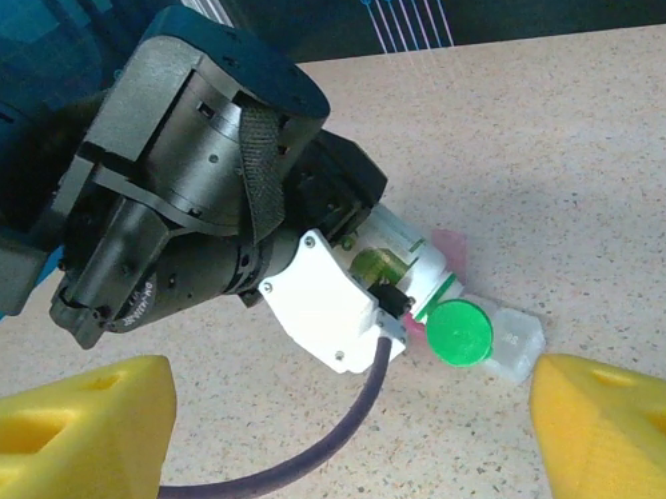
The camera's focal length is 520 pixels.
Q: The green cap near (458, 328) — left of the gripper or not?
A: no
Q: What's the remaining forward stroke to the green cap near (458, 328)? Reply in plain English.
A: The approach-axis offset between the TCP and the green cap near (458, 328) is 0.163 metres.
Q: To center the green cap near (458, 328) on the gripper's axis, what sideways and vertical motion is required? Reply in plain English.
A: The in-plane displacement from the gripper axis to the green cap near (458, 328) amounts to 0.063 metres right and 0.130 metres down.
